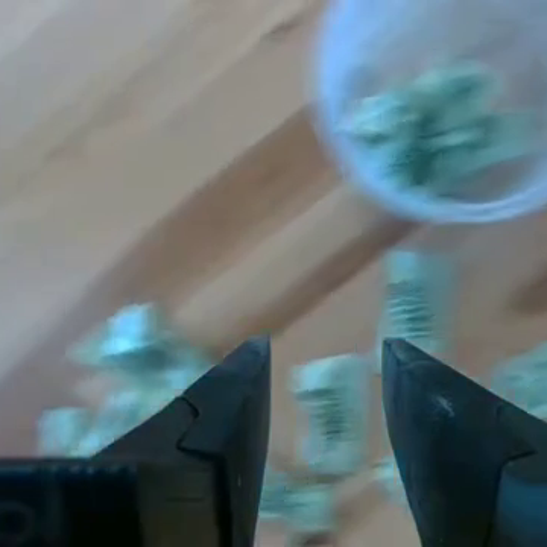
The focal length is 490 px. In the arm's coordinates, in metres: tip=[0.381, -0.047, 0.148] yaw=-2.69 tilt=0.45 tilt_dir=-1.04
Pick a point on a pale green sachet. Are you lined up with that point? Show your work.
Pale green sachet: at (330, 380)
Going straight down, the gripper lands at: (320, 344)
Error right in the picture: about 0.005 m
Error up in the picture: about -0.019 m
Picture right, in the arm's axes = (cos(yaw), sin(yaw)) = (cos(-2.69), sin(-2.69)) = (-0.900, -0.436)
Picture up, in the arm's axes = (-sin(yaw), cos(yaw)) = (0.436, -0.900)
Move = error right * picture right + error up * picture up = 0.005 * (-0.900, -0.436) + (-0.019) * (0.436, -0.900) = (-0.013, 0.015) m
New position = tip + move = (0.381, -0.047) + (-0.013, 0.015) = (0.368, -0.032) m
Length of the move = sqrt((-0.013)^2 + 0.015^2) = 0.01985 m
Lined up (within 0.02 m)? 0.01985 < 0.02, so yes
